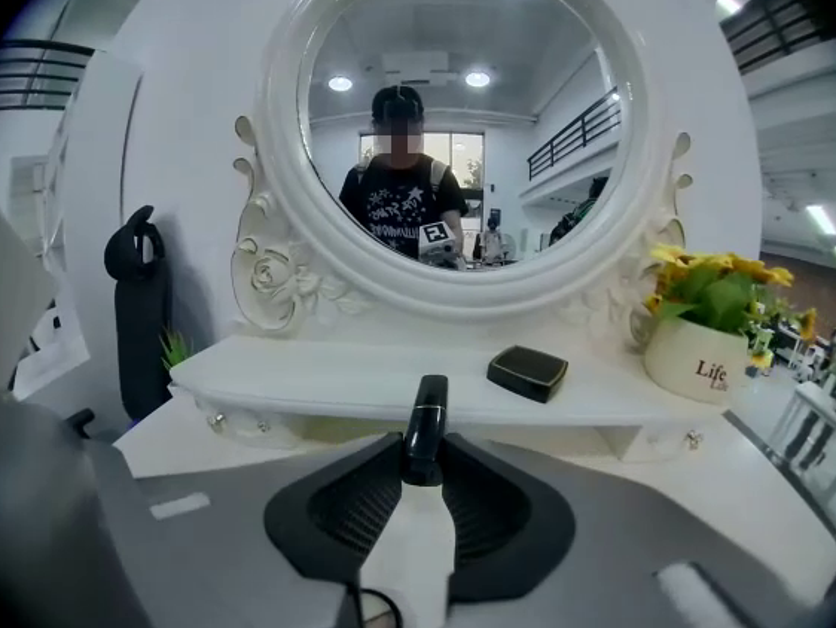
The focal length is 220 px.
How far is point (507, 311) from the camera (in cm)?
24.3
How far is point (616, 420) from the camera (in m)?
0.156
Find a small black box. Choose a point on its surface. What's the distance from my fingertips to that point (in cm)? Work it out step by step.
Where the fingertips would meet: at (416, 431), depth ~ 10.7 cm
Small black box: at (528, 372), depth ~ 19.3 cm
Ahead = object depth - fingertip depth = 19.3 - 10.7 = 8.6 cm
Right of the fingertips ~ 9.6 cm
Down from the fingertips ~ -1.0 cm
Total distance = sqrt(ahead**2 + right**2 + down**2) = sqrt(8.6**2 + 9.6**2 + (-1.0)**2) = 12.9 cm
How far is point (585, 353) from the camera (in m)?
0.261
